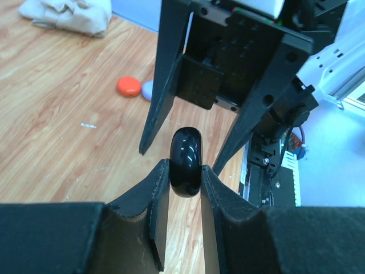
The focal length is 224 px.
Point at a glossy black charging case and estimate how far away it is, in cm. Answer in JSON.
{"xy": [186, 153], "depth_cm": 13.6}
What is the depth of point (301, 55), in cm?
14.3
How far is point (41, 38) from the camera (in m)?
0.49
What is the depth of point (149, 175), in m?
0.11
